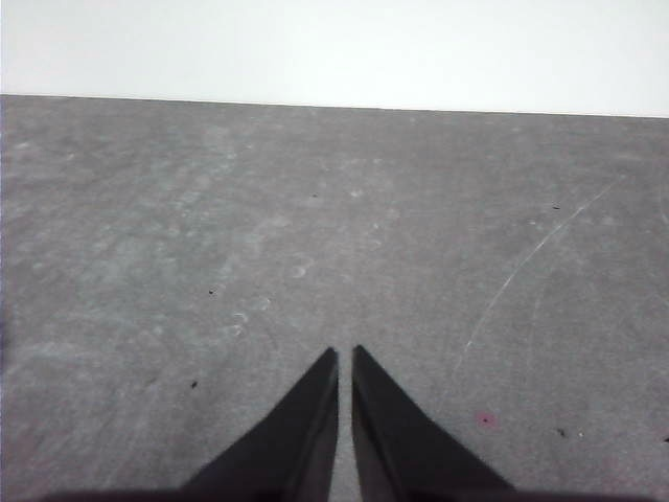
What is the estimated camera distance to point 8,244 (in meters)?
0.385

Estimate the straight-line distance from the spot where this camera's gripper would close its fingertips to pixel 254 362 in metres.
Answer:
0.168

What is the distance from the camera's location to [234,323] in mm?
307

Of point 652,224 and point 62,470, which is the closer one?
point 62,470

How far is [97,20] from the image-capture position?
64.2 centimetres

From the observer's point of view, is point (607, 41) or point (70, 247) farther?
point (607, 41)

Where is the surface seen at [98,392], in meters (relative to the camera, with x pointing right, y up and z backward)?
(-0.134, -0.079, -0.260)

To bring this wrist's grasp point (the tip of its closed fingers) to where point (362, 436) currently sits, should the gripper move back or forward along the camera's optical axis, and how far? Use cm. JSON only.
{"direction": "back", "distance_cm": 2.2}

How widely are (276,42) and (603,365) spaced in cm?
54.8

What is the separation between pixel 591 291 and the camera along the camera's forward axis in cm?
33.4

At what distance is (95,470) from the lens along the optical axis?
0.222m

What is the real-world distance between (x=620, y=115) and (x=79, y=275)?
0.671 m

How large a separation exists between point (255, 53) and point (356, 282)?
43.6 centimetres

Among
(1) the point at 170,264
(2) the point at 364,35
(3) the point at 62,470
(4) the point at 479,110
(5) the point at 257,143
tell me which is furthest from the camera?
(4) the point at 479,110

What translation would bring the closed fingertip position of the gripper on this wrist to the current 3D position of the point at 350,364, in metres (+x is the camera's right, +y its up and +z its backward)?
(0.004, -0.038, -0.154)

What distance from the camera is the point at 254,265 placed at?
36.2 centimetres

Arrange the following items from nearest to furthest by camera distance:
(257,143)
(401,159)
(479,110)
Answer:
(401,159) < (257,143) < (479,110)

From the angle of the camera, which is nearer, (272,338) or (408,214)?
(272,338)

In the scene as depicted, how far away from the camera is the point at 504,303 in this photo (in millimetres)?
323

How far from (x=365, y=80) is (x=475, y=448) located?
1.731ft

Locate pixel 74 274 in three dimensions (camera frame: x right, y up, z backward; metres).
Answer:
(-0.198, -0.018, -0.350)

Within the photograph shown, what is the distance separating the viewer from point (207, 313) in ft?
1.032

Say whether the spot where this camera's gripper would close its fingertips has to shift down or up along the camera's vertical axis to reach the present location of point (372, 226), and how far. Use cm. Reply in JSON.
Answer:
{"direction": "up", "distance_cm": 5.0}

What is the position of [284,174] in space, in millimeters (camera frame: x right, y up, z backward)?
(-62, 81, -502)

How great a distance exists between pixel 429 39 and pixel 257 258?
0.405 meters

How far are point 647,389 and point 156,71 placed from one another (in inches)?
26.82

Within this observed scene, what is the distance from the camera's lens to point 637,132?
1.962 feet
